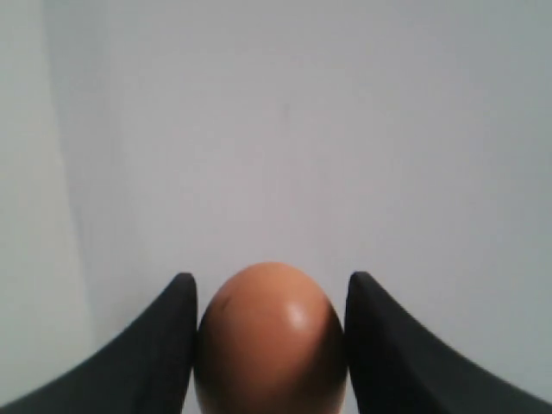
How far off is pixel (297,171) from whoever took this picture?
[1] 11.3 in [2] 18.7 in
1
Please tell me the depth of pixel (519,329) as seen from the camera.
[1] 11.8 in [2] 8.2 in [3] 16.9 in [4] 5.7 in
1
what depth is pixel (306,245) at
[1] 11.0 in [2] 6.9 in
1
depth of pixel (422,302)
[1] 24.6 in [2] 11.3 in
2
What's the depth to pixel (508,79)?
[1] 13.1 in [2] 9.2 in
1
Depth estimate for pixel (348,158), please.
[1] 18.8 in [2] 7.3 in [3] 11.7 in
3
